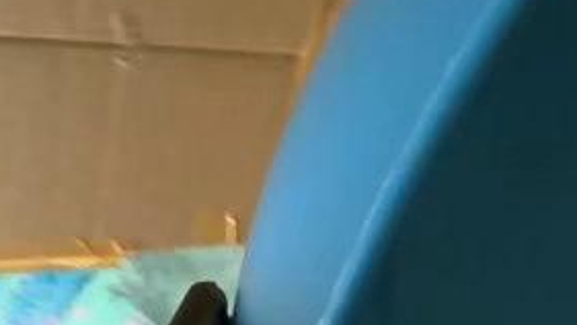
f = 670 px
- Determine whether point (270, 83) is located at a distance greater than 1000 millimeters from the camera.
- No.
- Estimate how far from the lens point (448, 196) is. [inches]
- Point (448, 196) sits about 4.3 inches away.
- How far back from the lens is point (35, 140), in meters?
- Depth: 0.561 meters.
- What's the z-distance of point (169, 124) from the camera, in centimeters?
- 60.8 centimeters from the camera.
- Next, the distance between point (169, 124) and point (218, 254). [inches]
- I'd say 6.6 inches.
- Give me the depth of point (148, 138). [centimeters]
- It's about 60.6 centimeters away.
